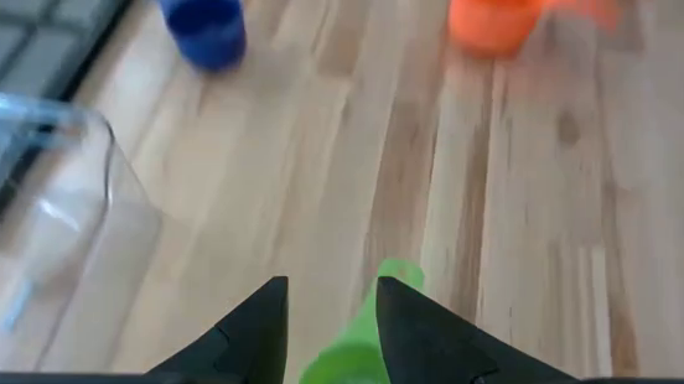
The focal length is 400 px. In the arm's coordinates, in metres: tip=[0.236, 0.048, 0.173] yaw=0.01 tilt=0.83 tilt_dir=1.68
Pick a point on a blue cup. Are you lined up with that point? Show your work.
Blue cup: pixel (203, 20)
Spot straight below the gripper: (345, 378)
Error right in the image ≈ -0.127 m
Error up in the image ≈ 0.339 m
Image right, in the arm's axes = (cos(yaw), sin(yaw)) = (cos(0.01), sin(0.01)) = (1.000, 0.010)
Image up, in the arm's axes = (-sin(yaw), cos(yaw)) = (-0.010, 1.000)
Move = error right × image right + error up × image up = -0.127 × (1.000, 0.010) + 0.339 × (-0.010, 1.000) = (-0.130, 0.338) m
New position = tip + move = (0.236, 0.048) + (-0.130, 0.338) = (0.106, 0.386) m
Distance to move = √((-0.130)² + 0.338²) = 0.362 m
Lined up (within 0.02 m)? 0.362 ≥ 0.02, so no
